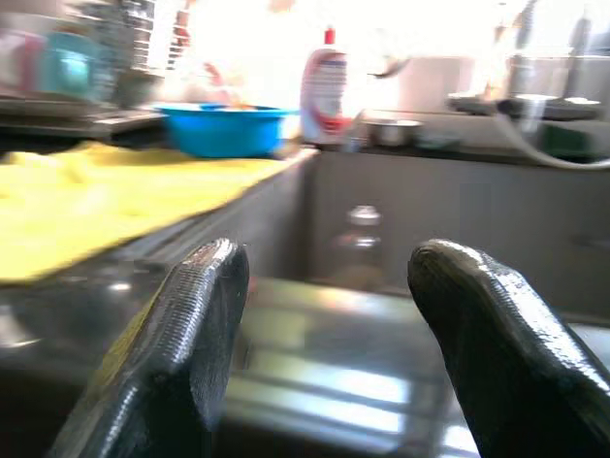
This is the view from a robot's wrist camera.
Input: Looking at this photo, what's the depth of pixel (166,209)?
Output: 0.274 metres
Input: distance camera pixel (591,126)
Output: 0.539 metres
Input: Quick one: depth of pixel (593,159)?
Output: 0.502 metres
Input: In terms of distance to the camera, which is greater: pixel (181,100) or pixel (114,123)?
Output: pixel (181,100)
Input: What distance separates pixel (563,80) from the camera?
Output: 0.498 metres
